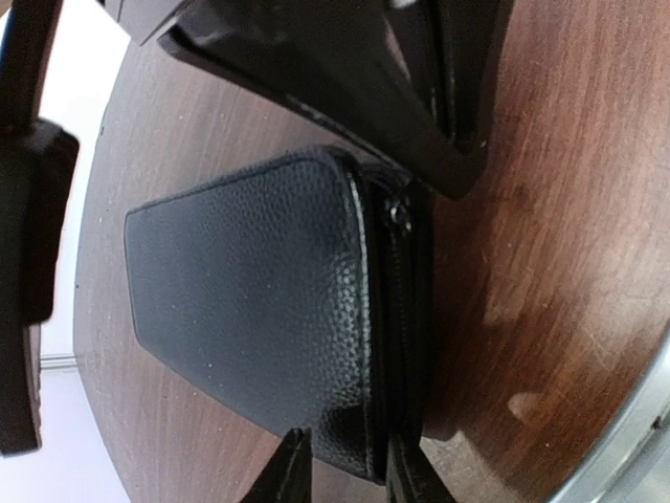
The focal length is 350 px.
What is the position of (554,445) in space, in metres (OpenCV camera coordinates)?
(0.066, 0.058, 0.087)

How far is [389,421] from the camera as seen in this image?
0.090 m

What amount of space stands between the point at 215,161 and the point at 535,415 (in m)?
0.213

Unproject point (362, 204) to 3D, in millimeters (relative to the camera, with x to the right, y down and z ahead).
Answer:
(4, -14, 83)

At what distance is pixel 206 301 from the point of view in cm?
14.0

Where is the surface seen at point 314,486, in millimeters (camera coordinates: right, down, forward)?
(-14, 110, 148)

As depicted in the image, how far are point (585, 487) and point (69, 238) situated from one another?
2.514ft

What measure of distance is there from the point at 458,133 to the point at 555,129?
40 millimetres

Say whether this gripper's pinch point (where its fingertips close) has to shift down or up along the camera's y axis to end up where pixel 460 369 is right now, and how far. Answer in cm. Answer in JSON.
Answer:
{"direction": "up", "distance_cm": 1.7}

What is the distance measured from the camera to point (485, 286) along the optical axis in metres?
0.106

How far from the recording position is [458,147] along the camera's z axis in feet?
0.272

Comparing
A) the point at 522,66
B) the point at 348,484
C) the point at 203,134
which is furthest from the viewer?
the point at 203,134

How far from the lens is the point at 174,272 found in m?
0.162

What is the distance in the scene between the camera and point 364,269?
83 mm

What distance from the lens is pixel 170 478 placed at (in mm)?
260

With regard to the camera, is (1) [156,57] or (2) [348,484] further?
(1) [156,57]

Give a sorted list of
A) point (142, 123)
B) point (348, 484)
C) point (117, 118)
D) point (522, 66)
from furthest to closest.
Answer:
point (117, 118) > point (142, 123) > point (348, 484) > point (522, 66)

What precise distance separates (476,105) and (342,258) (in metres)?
0.050

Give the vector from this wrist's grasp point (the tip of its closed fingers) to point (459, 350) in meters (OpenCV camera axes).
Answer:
(0.037, -0.024, 0.017)

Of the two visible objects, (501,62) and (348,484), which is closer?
(501,62)

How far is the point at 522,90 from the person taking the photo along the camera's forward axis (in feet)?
0.317

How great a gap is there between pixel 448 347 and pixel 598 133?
0.084 m

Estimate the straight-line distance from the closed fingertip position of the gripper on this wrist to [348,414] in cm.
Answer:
1.0

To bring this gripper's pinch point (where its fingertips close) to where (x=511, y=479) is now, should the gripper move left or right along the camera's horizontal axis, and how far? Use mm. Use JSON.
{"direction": "right", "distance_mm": 55}

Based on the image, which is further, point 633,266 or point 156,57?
point 156,57

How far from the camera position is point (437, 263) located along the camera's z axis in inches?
4.57

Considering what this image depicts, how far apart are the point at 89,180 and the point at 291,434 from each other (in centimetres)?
61.8
